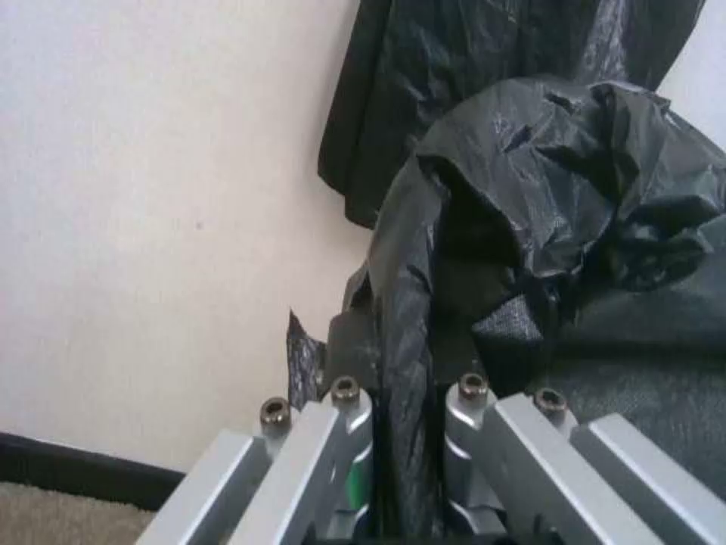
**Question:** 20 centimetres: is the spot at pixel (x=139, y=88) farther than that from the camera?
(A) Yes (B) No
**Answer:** A

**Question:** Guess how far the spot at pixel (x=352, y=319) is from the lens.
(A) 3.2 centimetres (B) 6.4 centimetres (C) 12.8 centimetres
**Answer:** C

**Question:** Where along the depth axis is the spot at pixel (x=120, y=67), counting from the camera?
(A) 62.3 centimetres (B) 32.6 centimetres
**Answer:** B

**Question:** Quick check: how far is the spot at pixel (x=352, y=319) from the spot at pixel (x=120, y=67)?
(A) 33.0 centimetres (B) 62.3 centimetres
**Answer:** A

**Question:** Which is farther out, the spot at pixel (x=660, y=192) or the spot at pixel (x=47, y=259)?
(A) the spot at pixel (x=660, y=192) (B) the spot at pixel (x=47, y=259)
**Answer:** B

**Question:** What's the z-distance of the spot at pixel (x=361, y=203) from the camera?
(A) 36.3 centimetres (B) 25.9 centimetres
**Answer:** A

